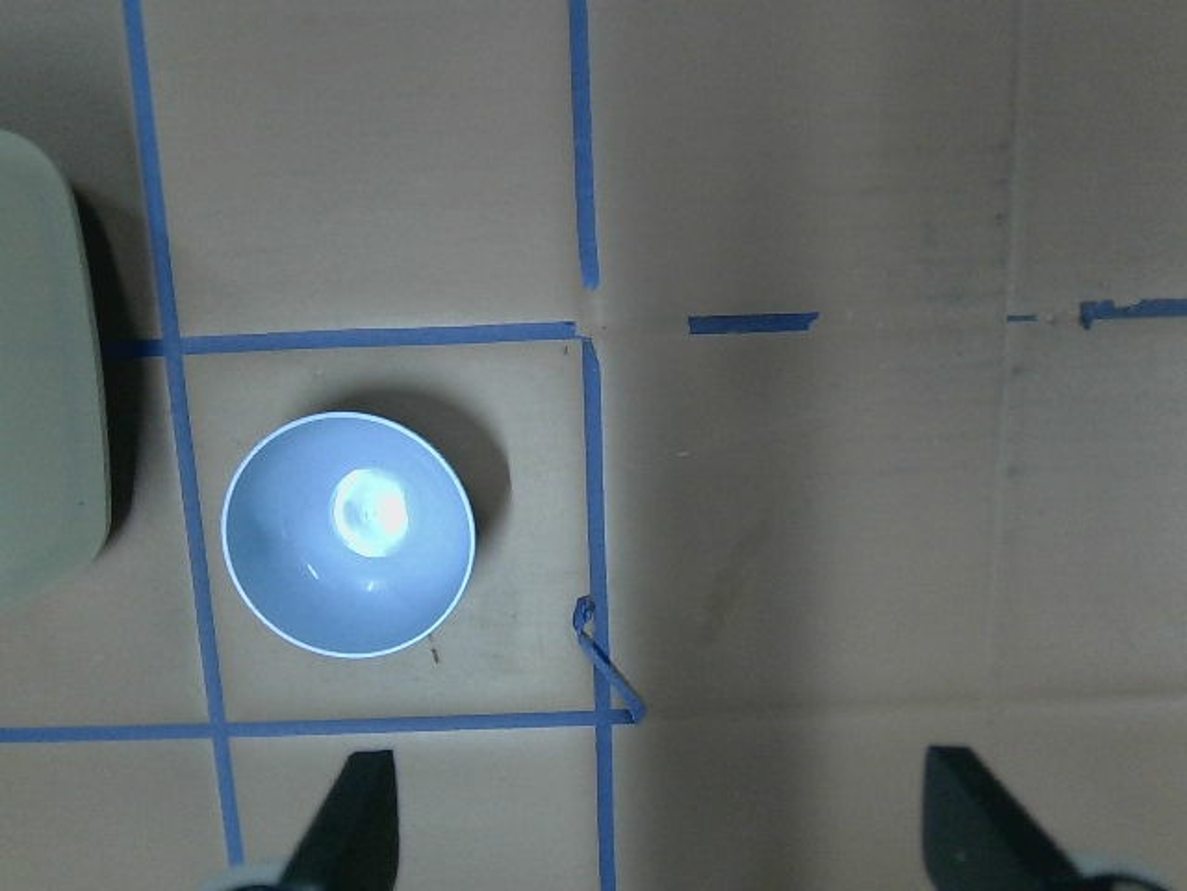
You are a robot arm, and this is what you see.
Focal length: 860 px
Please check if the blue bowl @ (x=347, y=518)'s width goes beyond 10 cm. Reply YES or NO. YES
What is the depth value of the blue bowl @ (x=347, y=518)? About 510 mm.
